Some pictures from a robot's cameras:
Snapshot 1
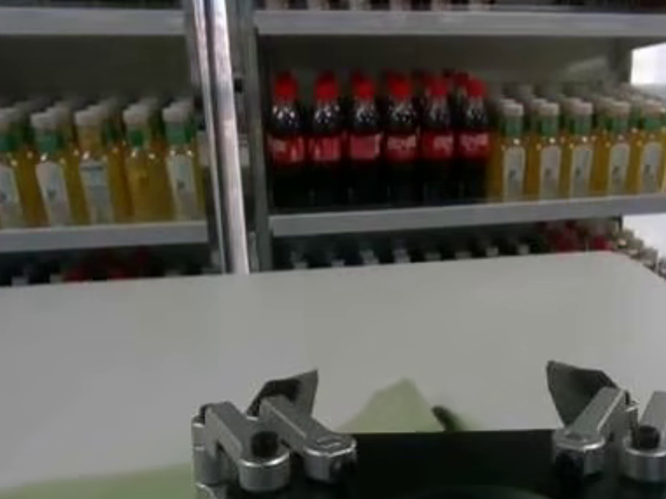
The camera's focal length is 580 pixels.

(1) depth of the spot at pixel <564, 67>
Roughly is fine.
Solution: 1.40 metres
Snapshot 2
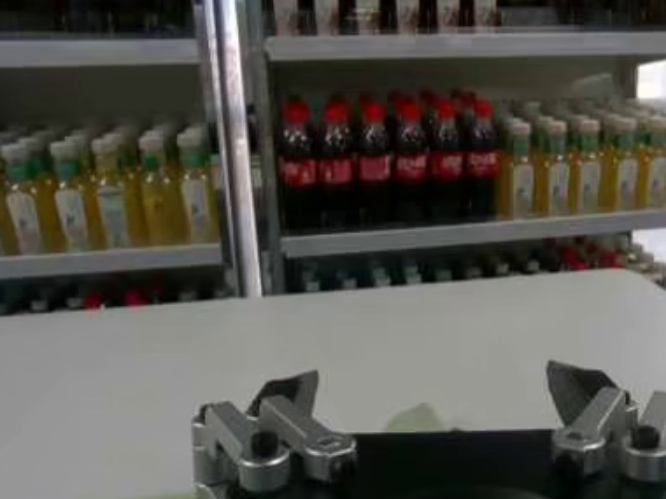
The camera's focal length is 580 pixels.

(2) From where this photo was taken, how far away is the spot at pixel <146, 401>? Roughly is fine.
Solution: 0.47 metres
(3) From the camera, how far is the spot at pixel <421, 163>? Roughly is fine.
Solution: 1.10 metres
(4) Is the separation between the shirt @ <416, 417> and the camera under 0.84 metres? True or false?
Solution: true
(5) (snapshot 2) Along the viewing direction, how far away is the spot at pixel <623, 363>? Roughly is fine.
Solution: 0.46 metres
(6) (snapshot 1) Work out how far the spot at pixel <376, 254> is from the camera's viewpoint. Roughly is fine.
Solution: 1.30 metres
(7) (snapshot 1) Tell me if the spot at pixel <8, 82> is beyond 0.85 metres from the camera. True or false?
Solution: true
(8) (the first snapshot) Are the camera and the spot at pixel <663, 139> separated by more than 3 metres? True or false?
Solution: false
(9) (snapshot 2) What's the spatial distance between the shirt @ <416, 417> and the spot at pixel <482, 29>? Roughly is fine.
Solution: 0.88 metres
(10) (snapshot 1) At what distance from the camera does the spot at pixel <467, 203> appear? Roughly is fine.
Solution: 1.12 metres
